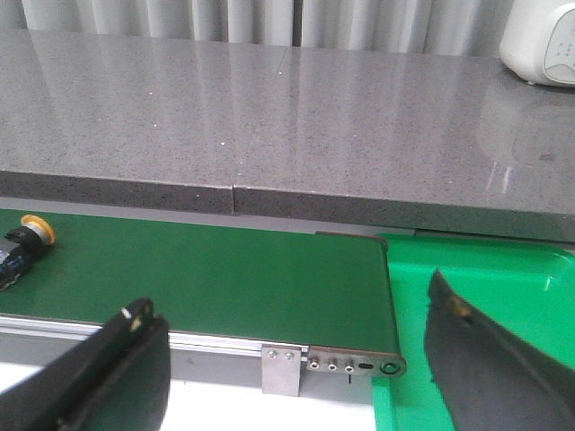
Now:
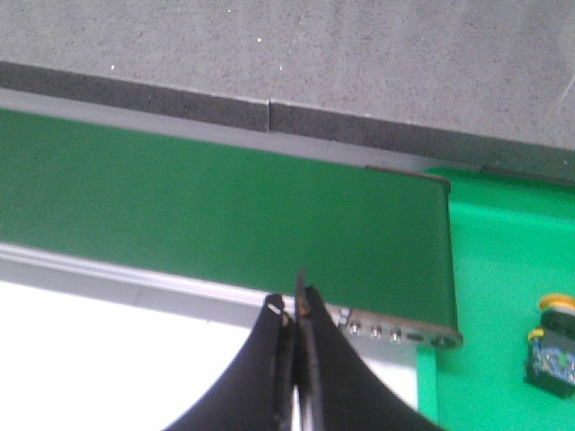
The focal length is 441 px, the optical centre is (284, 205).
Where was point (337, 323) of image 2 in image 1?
[299, 361]
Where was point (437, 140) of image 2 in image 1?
[372, 208]
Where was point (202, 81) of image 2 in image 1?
[175, 175]
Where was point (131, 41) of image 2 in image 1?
[115, 150]
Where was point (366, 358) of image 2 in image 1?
[328, 401]
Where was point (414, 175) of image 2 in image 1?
[355, 236]
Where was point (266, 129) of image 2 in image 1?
[231, 211]
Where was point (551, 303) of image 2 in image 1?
hidden
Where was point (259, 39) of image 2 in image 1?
[222, 143]
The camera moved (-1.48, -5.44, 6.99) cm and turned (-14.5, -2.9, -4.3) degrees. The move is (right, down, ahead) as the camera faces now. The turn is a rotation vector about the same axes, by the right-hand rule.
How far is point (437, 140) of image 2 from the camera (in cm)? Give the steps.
Same point in image 1: (372, 208)
Lens distortion: small
With the camera's turn undone = (372, 208) rotated by (14.5, 2.9, 4.3) degrees = (402, 101)
Disparity in y = 101 − 140 = -39 px
Pixels from centre = 101 − 205 = -104 px
Depth = (focal length × move down − pixels from centre × move ahead) ÷ disparity = (441 × (-5.44) − (-104) × 6.99) ÷ (-39) = (-2399.04 − (-726.96)) ÷ (-39) = -1672.08 ÷ (-39) = 42.9 cm
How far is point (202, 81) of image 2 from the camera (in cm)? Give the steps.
Same point in image 1: (175, 175)
Lens distortion: small
With the camera's turn undone = (175, 175) rotated by (14.5, 2.9, 4.3) degrees = (200, 52)
Disparity in y = 52 − 81 = -29 px
Pixels from centre = 52 − 205 = -153 px
Depth = (focal length × move down − pixels from centre × move ahead) ÷ disparity = (441 × (-5.44) − (-153) × 6.99) ÷ (-29) = (-2399.04 − (-1069.47)) ÷ (-29) = -1329.57 ÷ (-29) = 45.8 cm
